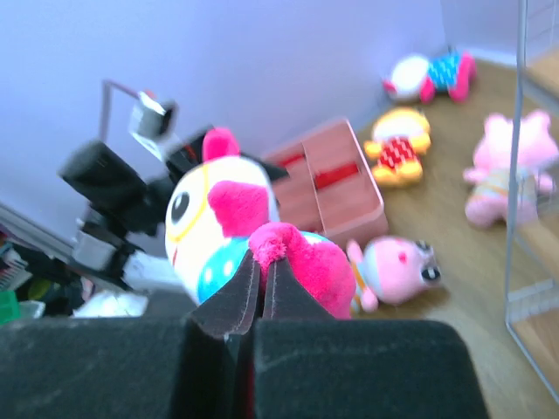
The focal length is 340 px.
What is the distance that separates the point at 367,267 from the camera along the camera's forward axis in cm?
54.5

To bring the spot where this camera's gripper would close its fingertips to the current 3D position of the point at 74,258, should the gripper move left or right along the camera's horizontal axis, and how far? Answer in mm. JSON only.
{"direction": "left", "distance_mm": 230}

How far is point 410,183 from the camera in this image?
697mm

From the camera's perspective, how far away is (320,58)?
0.773m

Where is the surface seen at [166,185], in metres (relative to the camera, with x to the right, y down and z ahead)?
(-0.136, -0.030, 0.403)

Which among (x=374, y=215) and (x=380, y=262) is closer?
(x=380, y=262)

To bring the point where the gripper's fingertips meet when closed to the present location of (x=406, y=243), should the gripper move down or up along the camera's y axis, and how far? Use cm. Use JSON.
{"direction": "down", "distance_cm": 3.2}

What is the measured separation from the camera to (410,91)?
0.798 metres

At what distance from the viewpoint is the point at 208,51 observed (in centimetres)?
66.3

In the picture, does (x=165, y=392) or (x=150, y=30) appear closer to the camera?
(x=165, y=392)

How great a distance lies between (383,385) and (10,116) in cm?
74.7

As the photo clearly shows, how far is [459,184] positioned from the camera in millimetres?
644

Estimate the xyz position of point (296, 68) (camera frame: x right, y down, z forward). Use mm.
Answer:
(33, -318, 761)

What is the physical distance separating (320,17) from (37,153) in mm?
623

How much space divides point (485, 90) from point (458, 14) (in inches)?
8.56

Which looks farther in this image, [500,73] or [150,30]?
[500,73]

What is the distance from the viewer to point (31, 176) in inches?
25.23

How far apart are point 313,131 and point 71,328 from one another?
2.846ft

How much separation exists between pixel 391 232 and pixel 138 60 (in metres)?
0.567

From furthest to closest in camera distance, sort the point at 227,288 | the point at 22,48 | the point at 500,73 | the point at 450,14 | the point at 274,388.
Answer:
1. the point at 450,14
2. the point at 500,73
3. the point at 22,48
4. the point at 227,288
5. the point at 274,388

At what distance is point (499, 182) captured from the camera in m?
0.532

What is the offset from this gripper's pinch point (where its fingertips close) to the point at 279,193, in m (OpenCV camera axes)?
(0.000, -0.060, 0.627)

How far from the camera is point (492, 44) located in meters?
0.794

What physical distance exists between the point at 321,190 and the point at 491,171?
1.003ft

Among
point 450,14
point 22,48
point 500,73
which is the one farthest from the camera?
point 450,14

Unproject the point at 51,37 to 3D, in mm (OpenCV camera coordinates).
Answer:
(-373, -283, 550)

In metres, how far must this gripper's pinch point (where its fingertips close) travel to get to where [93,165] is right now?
0.283
